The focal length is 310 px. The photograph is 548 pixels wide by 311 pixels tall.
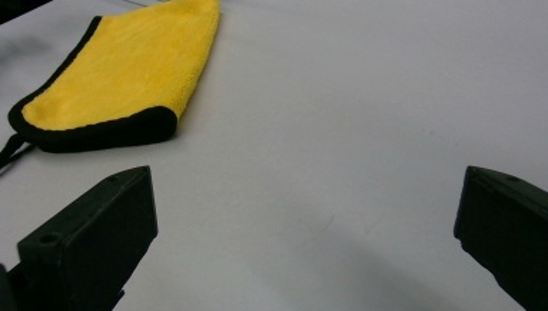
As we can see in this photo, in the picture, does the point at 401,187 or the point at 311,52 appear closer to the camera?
the point at 401,187

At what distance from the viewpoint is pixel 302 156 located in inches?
7.67

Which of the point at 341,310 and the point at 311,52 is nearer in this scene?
the point at 341,310

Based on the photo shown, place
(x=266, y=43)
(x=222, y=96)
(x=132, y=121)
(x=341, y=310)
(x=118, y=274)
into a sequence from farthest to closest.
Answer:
(x=266, y=43) > (x=222, y=96) > (x=132, y=121) > (x=341, y=310) > (x=118, y=274)

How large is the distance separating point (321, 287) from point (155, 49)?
256 mm

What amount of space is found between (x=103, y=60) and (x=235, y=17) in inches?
5.50

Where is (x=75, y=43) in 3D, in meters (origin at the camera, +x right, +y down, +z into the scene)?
(-0.246, -0.138, 0.382)

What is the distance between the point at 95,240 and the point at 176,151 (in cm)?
15.9

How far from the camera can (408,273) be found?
14.0 centimetres

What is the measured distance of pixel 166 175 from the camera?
0.21 metres

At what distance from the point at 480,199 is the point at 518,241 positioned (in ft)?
0.04

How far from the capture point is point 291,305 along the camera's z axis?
0.461 feet

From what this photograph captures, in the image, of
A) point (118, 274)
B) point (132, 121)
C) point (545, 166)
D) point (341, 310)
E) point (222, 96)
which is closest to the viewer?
point (118, 274)

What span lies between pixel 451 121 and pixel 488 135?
0.070 ft

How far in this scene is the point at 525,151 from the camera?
0.17 meters

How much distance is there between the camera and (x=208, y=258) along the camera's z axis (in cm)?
16.3

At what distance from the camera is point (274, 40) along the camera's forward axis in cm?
28.9

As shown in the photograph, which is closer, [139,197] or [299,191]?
[139,197]

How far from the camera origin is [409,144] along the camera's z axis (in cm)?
18.5

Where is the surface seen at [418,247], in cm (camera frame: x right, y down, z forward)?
(6.8, 4.3, 14.6)

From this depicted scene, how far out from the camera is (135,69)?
0.28 m

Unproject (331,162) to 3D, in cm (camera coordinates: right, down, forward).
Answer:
(3.5, 0.4, 18.8)

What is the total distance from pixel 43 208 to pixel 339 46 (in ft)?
0.83
